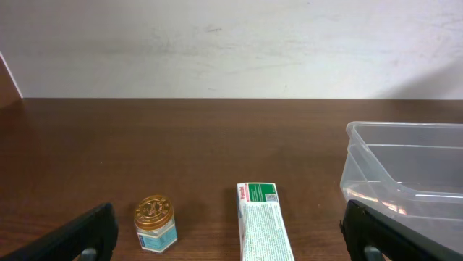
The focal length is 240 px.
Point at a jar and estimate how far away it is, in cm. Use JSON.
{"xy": [155, 222], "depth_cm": 23.7}
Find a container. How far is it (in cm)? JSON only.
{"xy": [402, 175], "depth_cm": 34.5}
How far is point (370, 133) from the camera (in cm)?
31.2
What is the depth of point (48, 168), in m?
0.382
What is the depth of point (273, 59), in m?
0.582
